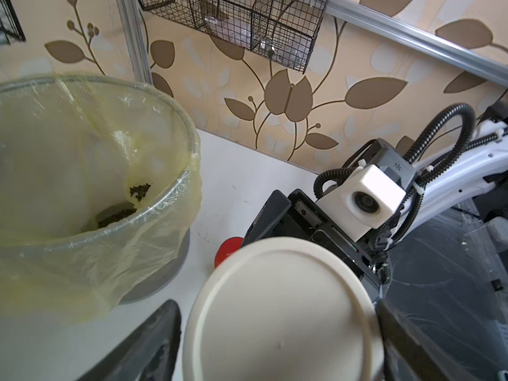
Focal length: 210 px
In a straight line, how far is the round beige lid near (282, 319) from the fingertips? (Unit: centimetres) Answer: 1.4
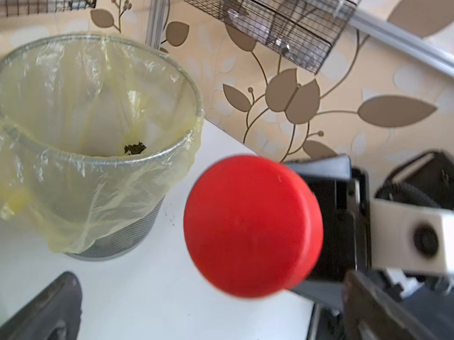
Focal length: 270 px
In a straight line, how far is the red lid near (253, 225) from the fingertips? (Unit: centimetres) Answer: 3.8
